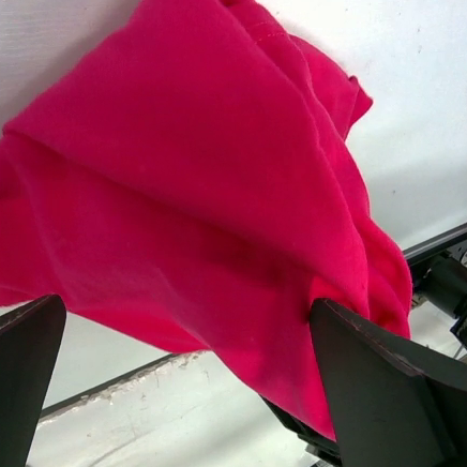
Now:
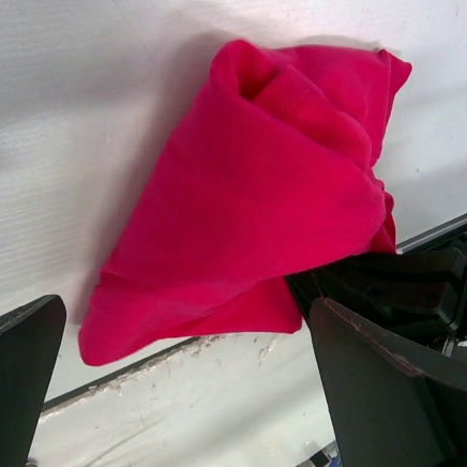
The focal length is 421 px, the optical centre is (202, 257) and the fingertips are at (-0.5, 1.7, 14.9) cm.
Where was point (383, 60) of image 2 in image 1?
[352, 83]
